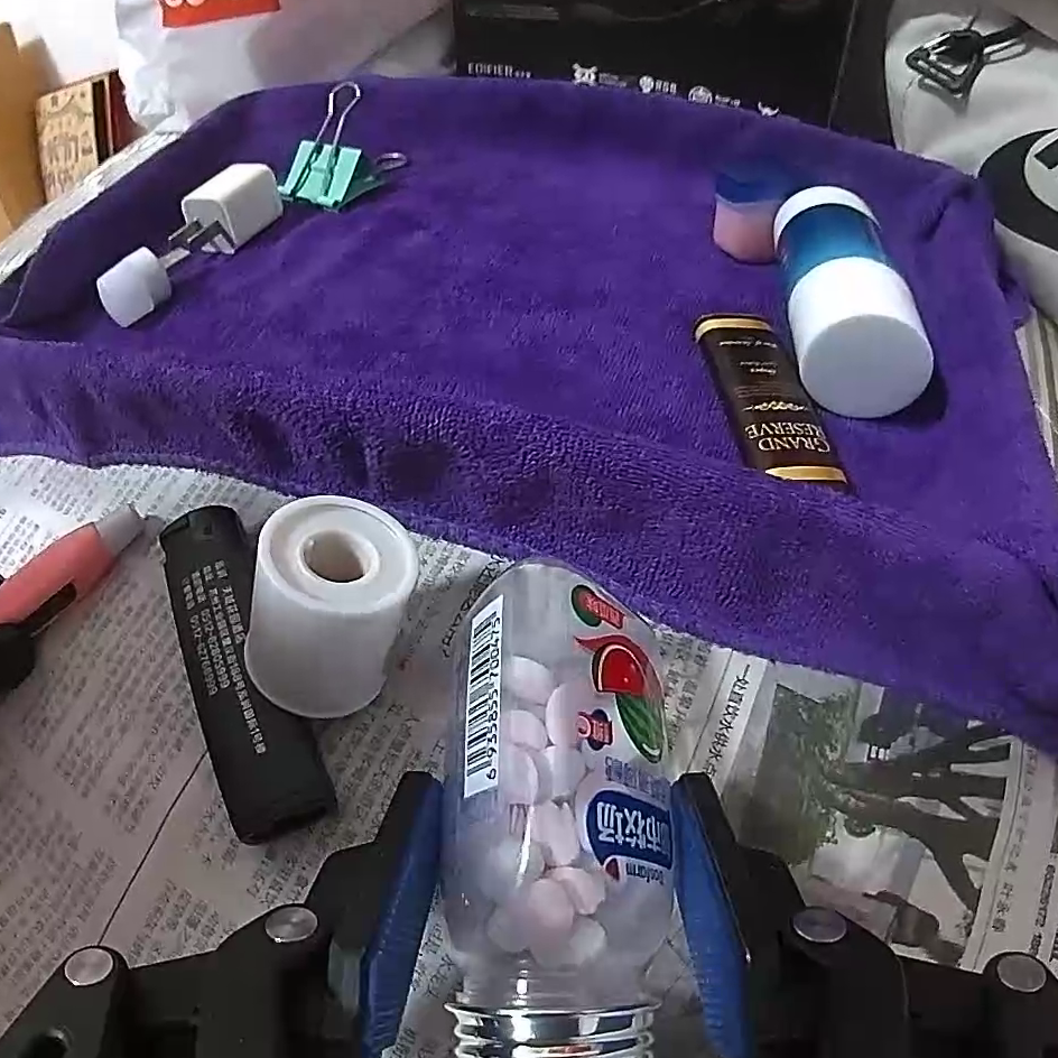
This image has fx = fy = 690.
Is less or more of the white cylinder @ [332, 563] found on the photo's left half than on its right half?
More
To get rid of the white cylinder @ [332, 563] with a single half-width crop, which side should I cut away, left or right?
Left
